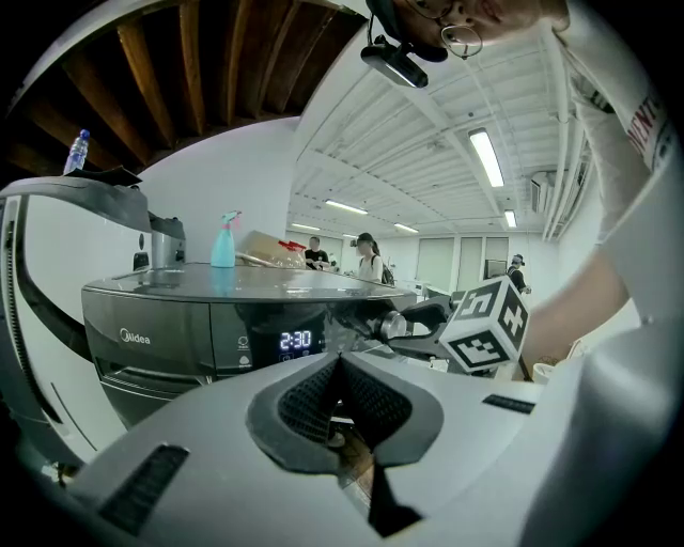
1. What is the Euclidean distance between the little lit display seen at <295, 341> and the surface at <214, 323>? Measure in millimeters. A rough figure will do.
Straight line: 99 millimetres.
2. What's the distance between the blue spray bottle seen at <223, 241> and the surface at <237, 331>? Measure in millimeters. A rough figure will do.
They're about 444 millimetres apart.
3. is the blue spray bottle seen at <223, 241> further away than 300 millimetres from cam
Yes or no?
Yes
4. in the picture how much farther away the surface at <450, 223> is than the surface at <436, 301>
Measure in millimeters. A rough figure will do.
I'd say 4041 millimetres.
